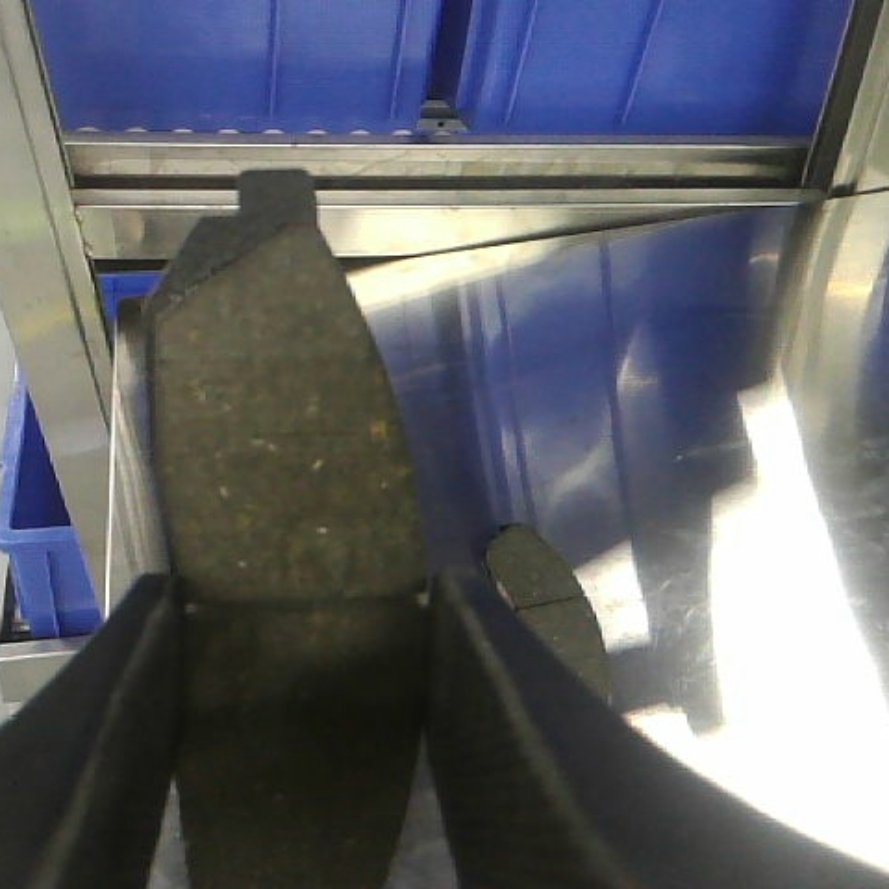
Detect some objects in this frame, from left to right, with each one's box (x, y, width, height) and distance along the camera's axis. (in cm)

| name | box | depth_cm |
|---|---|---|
| blue plastic bin | [31, 0, 410, 131] | 71.3 |
| blue plastic bin | [448, 0, 404, 137] | 70.9 |

